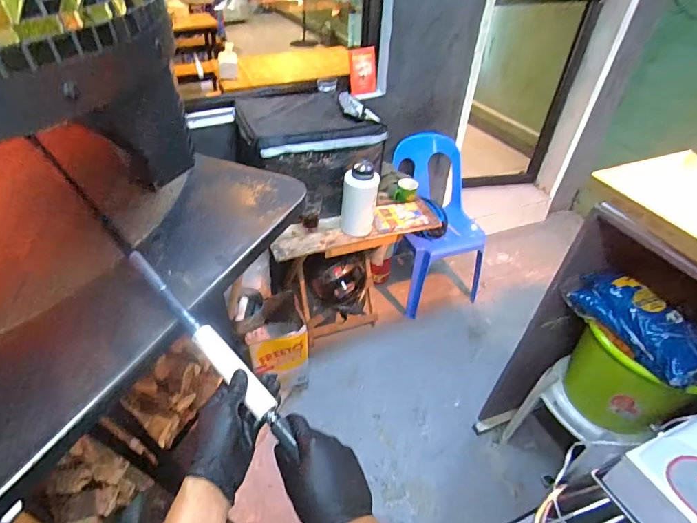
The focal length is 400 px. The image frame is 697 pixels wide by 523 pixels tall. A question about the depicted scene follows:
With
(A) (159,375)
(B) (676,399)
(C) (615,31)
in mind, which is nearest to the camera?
(B) (676,399)

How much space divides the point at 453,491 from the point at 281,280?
43.30 inches

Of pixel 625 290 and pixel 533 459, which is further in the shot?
pixel 533 459

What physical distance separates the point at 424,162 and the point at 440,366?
992 millimetres

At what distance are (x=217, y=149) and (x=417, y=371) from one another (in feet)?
4.383

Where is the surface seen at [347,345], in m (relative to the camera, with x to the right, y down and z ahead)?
(-0.015, 0.417, 1.975)

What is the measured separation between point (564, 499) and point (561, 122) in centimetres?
222.3

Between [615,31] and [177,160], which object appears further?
[615,31]

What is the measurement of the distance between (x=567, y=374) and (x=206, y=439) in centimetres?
125.6

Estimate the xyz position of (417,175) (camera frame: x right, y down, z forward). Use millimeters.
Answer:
(340, -438, 2058)

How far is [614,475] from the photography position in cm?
85.6

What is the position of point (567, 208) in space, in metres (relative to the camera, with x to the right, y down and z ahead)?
(1.344, -0.329, 2.584)

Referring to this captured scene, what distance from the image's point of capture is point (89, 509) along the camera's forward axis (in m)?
0.956

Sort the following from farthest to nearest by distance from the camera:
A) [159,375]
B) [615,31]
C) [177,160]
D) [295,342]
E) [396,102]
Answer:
1. [615,31]
2. [396,102]
3. [295,342]
4. [159,375]
5. [177,160]

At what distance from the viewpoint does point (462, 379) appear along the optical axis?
1866mm

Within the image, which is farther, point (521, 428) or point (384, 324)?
point (384, 324)

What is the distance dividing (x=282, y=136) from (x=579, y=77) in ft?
6.319

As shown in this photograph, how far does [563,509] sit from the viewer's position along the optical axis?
950 mm

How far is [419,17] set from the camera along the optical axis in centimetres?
167.0

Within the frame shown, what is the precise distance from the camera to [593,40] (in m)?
2.235

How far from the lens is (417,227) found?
158.7 centimetres

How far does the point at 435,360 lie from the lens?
194.4 centimetres

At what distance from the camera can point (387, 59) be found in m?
1.729
